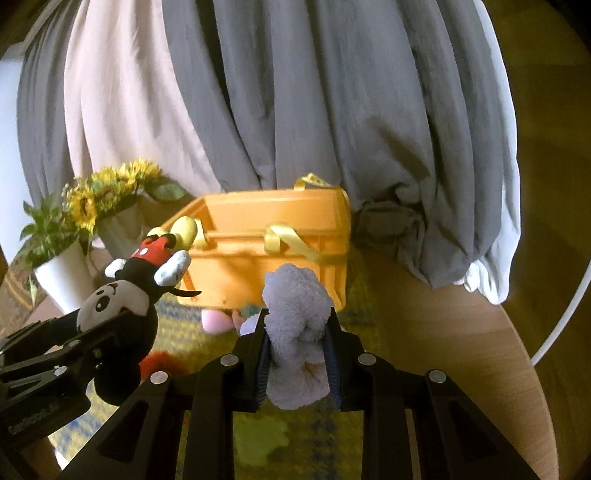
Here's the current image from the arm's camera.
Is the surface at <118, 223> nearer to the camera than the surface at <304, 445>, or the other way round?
The surface at <304, 445>
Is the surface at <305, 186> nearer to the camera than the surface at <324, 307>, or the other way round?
The surface at <324, 307>
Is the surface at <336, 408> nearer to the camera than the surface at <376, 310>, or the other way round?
The surface at <336, 408>
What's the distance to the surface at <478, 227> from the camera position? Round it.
31 cm
